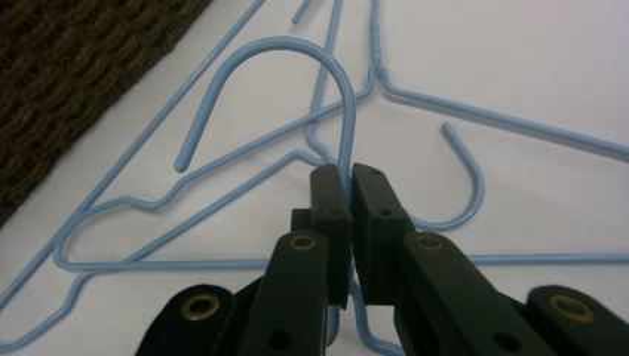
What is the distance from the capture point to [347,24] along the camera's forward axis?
22.0 centimetres

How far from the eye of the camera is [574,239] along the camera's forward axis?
15.4cm

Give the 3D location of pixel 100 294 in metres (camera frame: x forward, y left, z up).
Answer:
(0.186, 0.124, -0.068)

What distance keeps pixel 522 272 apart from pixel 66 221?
0.868 feet

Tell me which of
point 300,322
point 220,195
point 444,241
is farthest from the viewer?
point 220,195

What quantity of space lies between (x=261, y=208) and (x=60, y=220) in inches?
5.38

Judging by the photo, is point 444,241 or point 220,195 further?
point 220,195

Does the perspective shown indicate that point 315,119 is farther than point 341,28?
No

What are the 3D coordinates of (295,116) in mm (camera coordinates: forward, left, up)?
(203, 11, 38)

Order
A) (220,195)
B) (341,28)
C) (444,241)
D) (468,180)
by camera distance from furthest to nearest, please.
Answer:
(341,28)
(220,195)
(468,180)
(444,241)

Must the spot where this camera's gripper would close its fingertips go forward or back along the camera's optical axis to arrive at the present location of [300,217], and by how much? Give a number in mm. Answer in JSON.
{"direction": "back", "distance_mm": 20}

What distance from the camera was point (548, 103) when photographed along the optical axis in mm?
178

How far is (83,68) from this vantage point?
0.662 ft

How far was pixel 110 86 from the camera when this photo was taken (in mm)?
218

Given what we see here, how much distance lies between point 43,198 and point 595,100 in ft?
1.121

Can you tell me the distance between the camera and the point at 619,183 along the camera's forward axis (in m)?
0.158

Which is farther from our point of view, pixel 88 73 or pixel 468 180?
pixel 88 73

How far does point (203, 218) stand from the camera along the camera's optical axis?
19.0 cm

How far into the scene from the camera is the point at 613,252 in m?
0.149

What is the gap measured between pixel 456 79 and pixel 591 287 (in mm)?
125

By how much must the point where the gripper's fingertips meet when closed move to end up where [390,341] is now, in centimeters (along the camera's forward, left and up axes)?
(3.6, -2.7, -7.0)

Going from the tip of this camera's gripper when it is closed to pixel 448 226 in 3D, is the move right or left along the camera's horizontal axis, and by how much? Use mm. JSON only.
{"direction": "right", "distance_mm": 60}

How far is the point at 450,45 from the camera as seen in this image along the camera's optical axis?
7.88 inches

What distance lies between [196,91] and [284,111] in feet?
0.221

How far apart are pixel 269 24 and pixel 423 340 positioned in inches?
8.97

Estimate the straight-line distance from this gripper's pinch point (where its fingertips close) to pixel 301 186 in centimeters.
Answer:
7.6

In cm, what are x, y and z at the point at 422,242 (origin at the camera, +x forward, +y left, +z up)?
(7.3, -2.5, -1.5)
